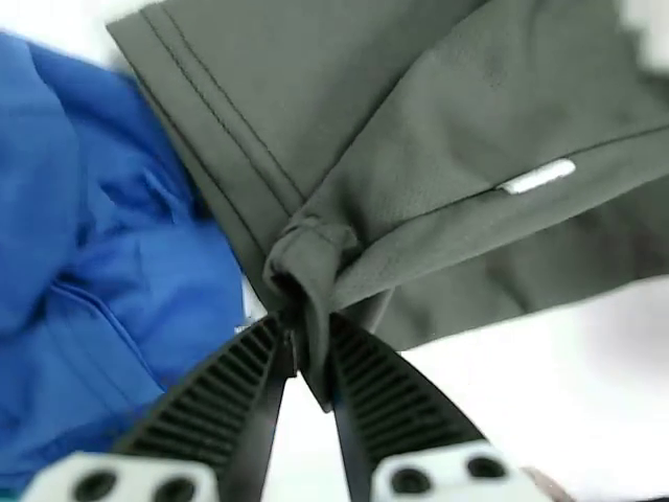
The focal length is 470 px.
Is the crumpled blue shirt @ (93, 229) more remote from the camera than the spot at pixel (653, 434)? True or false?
False.

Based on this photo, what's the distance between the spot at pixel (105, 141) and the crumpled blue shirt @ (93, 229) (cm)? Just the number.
3.3

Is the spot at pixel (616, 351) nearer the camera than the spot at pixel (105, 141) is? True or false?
False.

